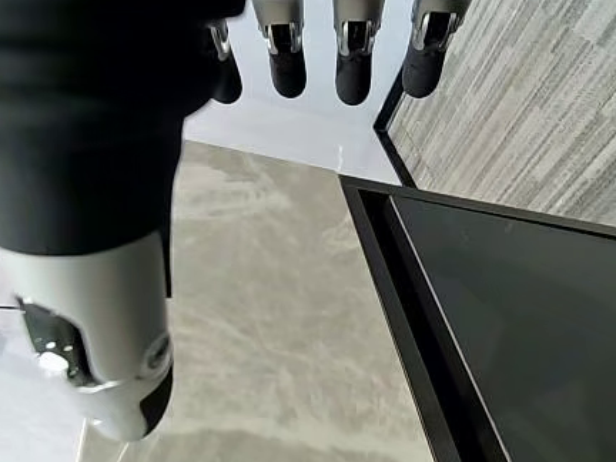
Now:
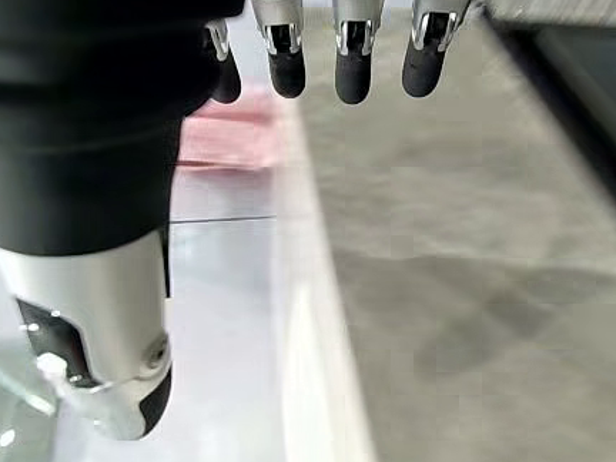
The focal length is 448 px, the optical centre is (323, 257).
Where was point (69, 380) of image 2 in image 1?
on the gripper
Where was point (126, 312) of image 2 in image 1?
on the gripper
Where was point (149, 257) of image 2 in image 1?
on the gripper
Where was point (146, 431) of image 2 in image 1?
on the gripper
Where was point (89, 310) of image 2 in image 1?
on the gripper
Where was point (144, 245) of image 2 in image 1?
on the gripper
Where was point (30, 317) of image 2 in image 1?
on the gripper
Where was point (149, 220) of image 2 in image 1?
on the gripper
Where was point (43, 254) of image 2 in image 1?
on the gripper
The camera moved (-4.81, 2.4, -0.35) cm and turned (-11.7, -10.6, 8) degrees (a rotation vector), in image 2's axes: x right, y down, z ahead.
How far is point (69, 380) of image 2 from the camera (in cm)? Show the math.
Match in image 1: it moves with the camera, so can't triangulate
Depth ~ 8.7 cm
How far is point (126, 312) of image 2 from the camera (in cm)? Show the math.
Match in image 1: it moves with the camera, so can't triangulate
Depth ~ 8.2 cm
